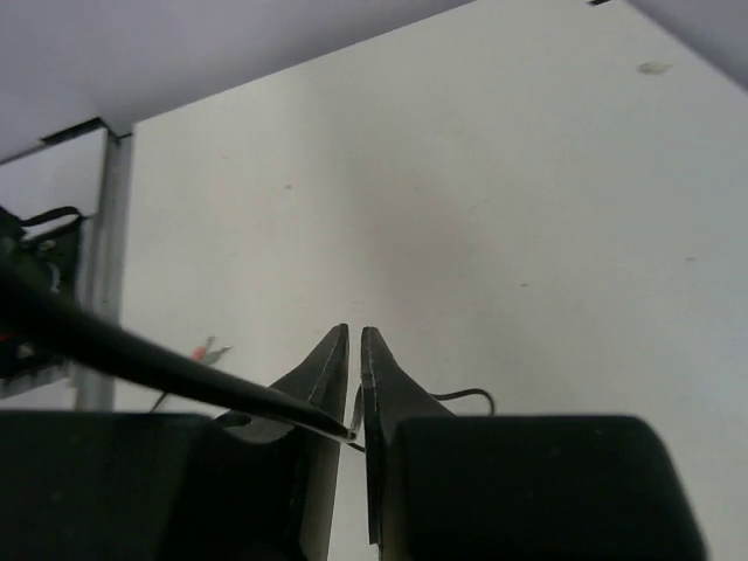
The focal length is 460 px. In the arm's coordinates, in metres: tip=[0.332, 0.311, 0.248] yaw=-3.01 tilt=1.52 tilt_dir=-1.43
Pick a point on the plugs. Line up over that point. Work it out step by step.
Plugs: at (210, 354)
Going straight down, the gripper lands at: (434, 491)
Offset right in the picture ~ -0.207 m
Offset up in the picture ~ 0.132 m
Picture right, in the arm's axes = (cos(yaw), sin(yaw)) = (cos(-3.01), sin(-3.01)) = (-0.991, -0.131)
Picture up, in the arm's axes = (-sin(yaw), cos(yaw)) = (0.131, -0.991)
Move = offset right * picture right + offset up * picture up = -0.207 * (-0.991, -0.131) + 0.132 * (0.131, -0.991) = (0.222, -0.104) m
Goal = tip + move = (0.332, 0.311) + (0.222, -0.104) = (0.554, 0.207) m
Distance to move = sqrt(0.222**2 + (-0.104)**2) = 0.245 m
Lined up before the move (within 0.02 m)? 0.245 >= 0.02, so no
